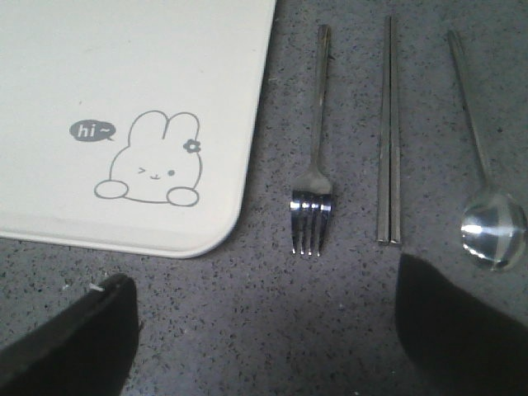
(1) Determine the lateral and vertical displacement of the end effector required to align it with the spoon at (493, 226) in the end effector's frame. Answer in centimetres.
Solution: 13.3 cm right / 3.5 cm down.
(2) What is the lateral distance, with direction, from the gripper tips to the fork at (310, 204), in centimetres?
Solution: 2.6 cm right.
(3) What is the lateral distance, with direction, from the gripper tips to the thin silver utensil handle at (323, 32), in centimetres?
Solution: 4.4 cm right.
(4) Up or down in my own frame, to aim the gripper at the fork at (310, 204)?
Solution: Down.
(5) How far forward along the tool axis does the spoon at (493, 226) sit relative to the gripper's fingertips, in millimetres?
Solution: 121 mm.
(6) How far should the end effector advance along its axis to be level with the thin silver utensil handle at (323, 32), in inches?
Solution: 9.5 in.
